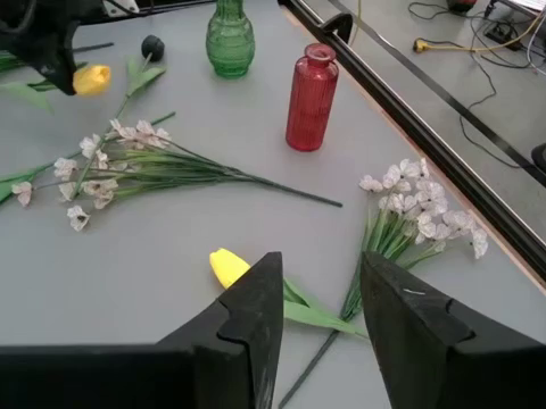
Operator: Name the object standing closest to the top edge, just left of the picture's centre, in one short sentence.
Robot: It is a green glass bottle or vase.
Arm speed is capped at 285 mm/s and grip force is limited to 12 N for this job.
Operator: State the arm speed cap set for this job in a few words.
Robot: 285 mm/s
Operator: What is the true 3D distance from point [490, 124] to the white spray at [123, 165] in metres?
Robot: approx 2.088 metres
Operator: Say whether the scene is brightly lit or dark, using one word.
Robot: Bright
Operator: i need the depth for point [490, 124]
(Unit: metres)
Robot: About 1.966 metres from the camera.
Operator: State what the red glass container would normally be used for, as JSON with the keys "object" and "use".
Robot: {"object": "red glass vase", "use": "holding flowers"}
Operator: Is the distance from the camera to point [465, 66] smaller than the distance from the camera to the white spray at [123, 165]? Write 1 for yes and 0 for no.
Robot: 0
